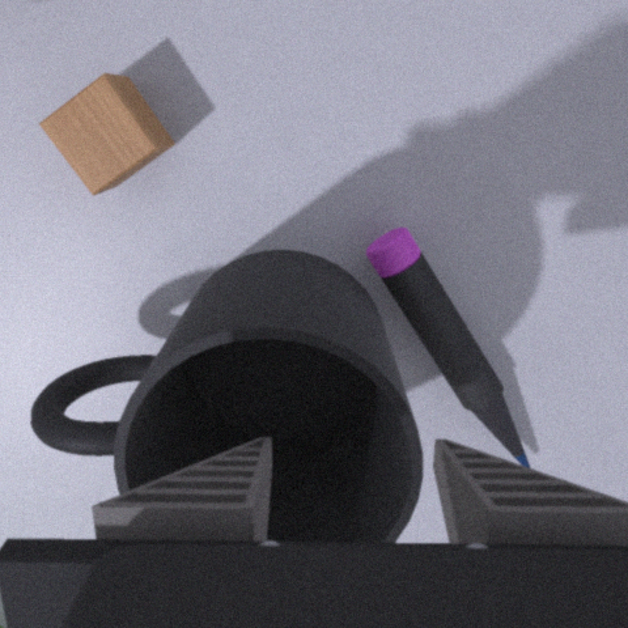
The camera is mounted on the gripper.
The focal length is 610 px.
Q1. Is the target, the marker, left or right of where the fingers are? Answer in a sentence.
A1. Horizontally, the marker is offset from the gripper to the right.

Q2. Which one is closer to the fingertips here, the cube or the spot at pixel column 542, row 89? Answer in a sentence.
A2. Comparing the cube with the spot at pixel column 542, row 89, the fingertips are nearer to the cube.

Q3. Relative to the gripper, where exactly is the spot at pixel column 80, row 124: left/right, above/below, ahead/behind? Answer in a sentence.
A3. Your fingertips get to the spot at pixel column 80, row 124 if you move the hand 0.084 meters left, 0.076 meters up and 0.067 meters forward.

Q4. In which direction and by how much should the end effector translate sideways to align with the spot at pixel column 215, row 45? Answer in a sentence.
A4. Measured left/right from the fingertips, the spot at pixel column 215, row 45 sits 0.044 meters left.

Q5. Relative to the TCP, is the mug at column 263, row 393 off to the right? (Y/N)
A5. N.

